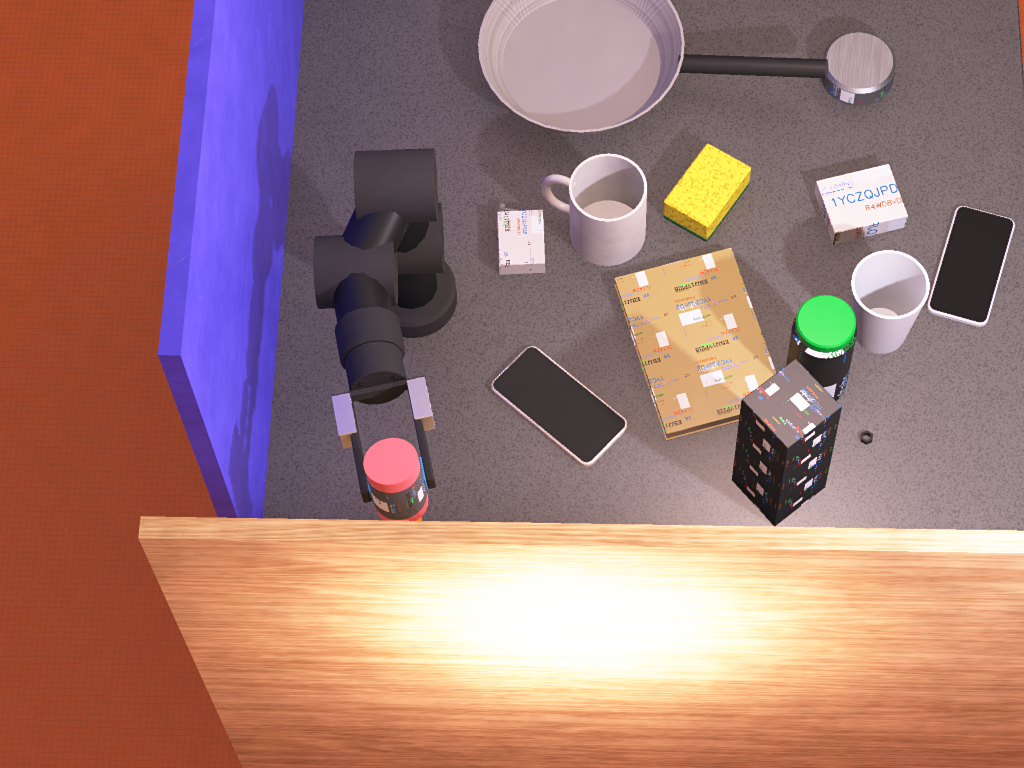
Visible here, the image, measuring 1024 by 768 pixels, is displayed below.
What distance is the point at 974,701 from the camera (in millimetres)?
2394

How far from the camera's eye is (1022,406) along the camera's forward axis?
2.691 meters

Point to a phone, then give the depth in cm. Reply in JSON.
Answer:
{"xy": [971, 266], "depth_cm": 275.7}

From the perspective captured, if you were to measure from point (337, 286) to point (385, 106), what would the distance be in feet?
1.422

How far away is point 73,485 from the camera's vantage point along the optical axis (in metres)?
3.611

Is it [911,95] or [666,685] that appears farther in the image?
[911,95]

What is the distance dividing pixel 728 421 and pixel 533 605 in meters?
0.568

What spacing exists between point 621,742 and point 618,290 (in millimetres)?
521

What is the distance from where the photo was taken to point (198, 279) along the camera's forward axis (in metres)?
2.235

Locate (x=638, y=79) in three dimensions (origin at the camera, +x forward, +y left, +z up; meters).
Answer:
(2.883, -0.148, 0.357)

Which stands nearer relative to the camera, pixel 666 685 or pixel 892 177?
pixel 666 685

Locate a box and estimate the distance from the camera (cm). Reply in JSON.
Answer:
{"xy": [860, 204], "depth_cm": 277.4}

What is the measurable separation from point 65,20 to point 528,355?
5.062ft

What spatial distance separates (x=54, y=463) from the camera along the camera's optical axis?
11.900ft

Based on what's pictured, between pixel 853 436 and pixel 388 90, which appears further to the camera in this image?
pixel 388 90

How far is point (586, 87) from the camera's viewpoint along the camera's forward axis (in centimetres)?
288.0

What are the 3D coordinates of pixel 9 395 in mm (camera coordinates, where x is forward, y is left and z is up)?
(3677, 752, -17)

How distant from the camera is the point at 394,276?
99.41 inches

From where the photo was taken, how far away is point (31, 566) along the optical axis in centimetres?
355.8
